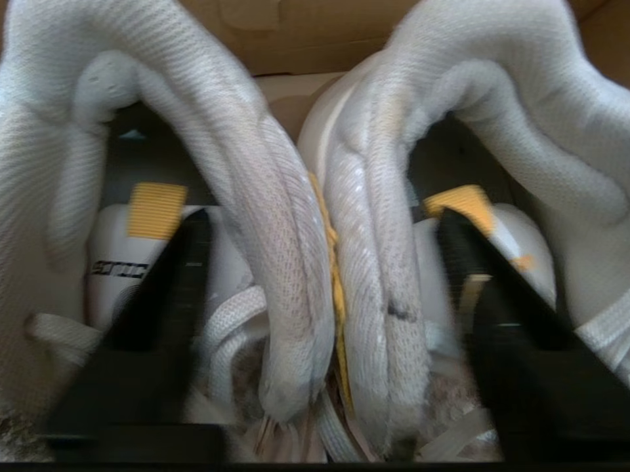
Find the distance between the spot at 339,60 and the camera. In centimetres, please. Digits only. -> 20.5
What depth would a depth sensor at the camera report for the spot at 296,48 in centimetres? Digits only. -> 19.8
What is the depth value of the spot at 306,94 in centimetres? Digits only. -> 19.7
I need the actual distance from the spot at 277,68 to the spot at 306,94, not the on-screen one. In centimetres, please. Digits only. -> 2.2
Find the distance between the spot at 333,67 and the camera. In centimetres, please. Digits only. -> 20.7
